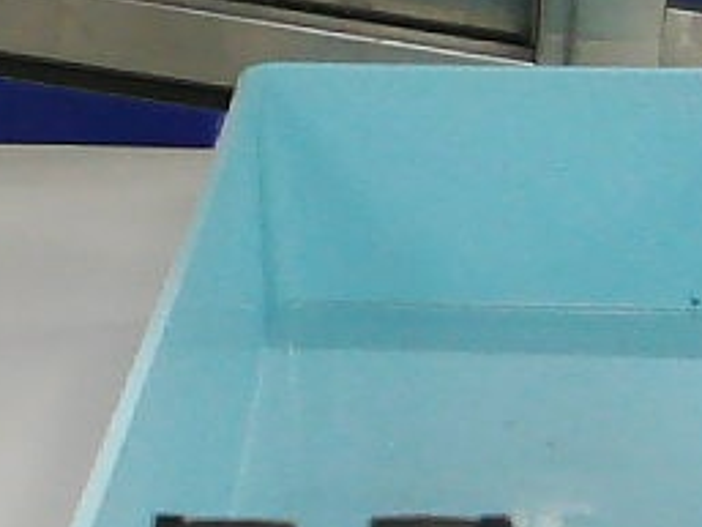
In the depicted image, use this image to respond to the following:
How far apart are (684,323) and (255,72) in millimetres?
198

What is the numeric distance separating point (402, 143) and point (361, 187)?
0.025 meters

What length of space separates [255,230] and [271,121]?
48 millimetres

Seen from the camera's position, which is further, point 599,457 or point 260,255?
point 260,255

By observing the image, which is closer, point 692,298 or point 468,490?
point 468,490

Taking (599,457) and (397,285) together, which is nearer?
(599,457)

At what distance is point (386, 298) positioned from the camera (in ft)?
1.833

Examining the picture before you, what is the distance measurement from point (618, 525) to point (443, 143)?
0.559 ft

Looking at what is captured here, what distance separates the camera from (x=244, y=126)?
49.1 cm

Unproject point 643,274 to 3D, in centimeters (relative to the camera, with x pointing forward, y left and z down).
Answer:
(54.7, -11.8, 0.4)

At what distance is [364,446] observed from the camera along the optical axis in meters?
0.470

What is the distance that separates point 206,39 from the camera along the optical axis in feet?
2.406

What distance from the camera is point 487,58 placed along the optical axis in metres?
0.731

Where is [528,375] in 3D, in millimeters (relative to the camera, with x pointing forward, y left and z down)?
(509, -67, 42)

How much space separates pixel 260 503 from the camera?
44.3 cm

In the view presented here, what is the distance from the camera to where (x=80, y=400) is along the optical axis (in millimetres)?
497

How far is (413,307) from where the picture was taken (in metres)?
0.555

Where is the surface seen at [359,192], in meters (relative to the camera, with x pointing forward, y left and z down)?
(0.540, -0.003, -0.029)

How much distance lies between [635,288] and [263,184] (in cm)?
15.7

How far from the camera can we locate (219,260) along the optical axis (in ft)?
1.426

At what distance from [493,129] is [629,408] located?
0.391 feet
